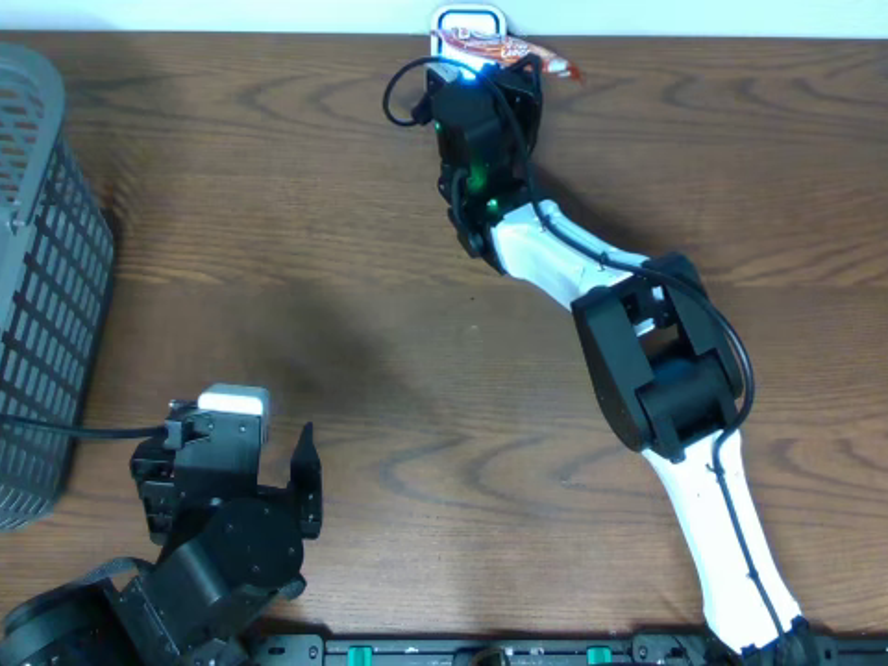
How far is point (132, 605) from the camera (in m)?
0.466
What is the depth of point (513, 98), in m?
0.853
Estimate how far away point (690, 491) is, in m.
0.632
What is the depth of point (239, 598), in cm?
45.0
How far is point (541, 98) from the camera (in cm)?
87.2
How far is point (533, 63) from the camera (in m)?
0.919
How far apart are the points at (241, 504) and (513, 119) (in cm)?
52.8
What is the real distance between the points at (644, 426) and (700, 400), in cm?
4.7
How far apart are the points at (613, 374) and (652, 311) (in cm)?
7.2
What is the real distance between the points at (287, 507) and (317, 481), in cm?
3.1
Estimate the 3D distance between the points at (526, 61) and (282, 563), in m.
0.647
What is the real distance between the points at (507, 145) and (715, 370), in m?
0.345
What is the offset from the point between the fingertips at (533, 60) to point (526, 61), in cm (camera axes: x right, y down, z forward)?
-0.9, 0.5, -1.0
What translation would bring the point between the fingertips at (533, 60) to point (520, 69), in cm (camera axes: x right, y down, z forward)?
-1.6, 1.5, -1.4
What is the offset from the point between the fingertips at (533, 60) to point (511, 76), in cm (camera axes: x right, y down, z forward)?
-2.6, 2.4, -1.9
